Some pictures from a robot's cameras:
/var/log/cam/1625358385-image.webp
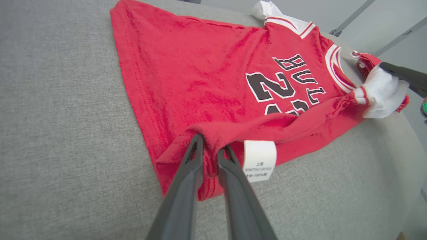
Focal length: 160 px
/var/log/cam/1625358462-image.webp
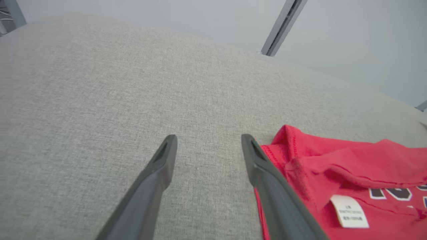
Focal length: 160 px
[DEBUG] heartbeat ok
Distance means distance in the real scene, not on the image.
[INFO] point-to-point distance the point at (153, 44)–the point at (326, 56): 756 mm
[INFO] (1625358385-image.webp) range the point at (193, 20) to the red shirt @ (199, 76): 100 mm
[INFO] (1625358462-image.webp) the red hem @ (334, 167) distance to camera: 148 mm
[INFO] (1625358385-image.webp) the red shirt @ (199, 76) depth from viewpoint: 187 mm
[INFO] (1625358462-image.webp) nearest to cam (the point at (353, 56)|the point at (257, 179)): the point at (257, 179)
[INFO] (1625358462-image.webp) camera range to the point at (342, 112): 269 mm
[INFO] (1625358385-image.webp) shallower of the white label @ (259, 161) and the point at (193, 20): the white label @ (259, 161)
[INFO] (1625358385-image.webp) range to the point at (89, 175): 114 mm
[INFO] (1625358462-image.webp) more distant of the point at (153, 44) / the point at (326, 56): the point at (326, 56)
